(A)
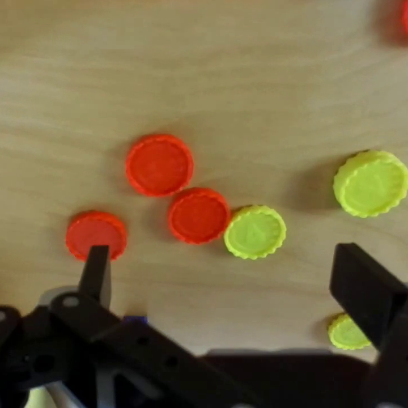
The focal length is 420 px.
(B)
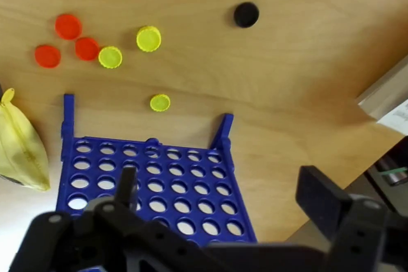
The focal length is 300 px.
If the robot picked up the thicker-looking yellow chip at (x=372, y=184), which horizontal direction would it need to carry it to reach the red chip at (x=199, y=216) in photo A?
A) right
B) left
B

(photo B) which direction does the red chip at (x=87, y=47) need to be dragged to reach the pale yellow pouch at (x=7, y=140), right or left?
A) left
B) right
A

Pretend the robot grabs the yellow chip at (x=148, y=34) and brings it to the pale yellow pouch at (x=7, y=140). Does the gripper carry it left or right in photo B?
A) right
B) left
B

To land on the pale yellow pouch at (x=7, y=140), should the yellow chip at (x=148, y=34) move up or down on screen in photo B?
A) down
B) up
A

